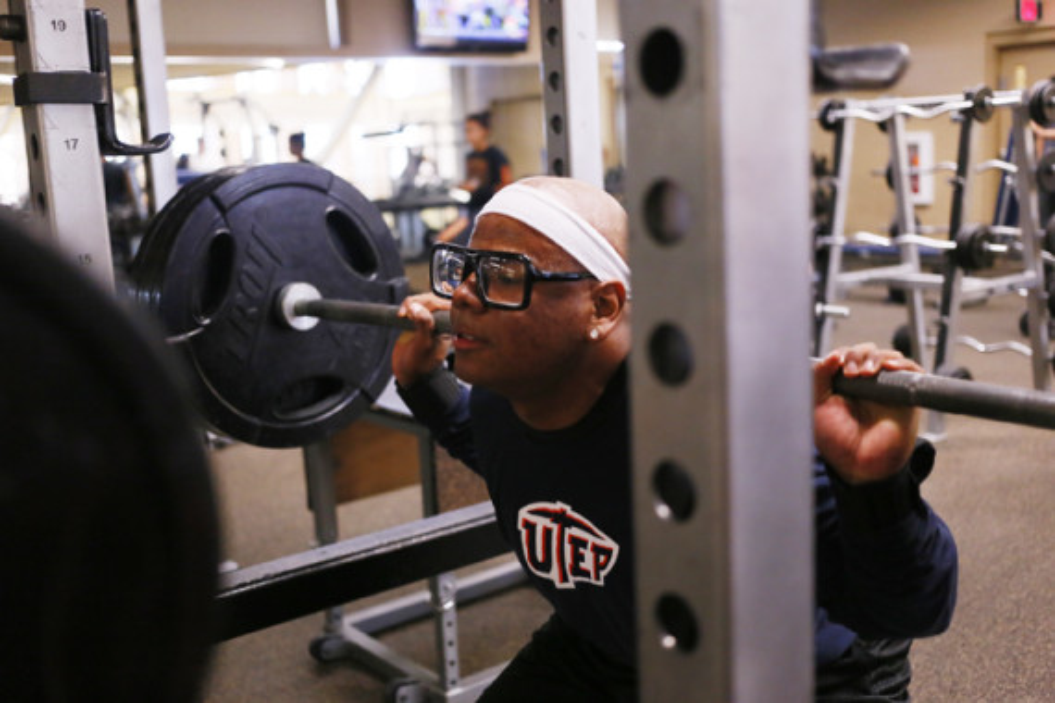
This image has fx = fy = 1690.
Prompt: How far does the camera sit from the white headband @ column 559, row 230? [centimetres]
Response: It's about 214.6 cm away.

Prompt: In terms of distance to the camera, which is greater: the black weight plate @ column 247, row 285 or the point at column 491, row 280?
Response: The black weight plate @ column 247, row 285 is the more distant one.

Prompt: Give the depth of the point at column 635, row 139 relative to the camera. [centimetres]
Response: Somewhere near 151.5 cm.

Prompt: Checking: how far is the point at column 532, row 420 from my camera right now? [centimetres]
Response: Approximately 221.4 cm.

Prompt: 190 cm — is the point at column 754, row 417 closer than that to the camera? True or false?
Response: true

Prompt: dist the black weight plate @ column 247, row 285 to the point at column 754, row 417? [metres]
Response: Around 1.345 m, point to point.

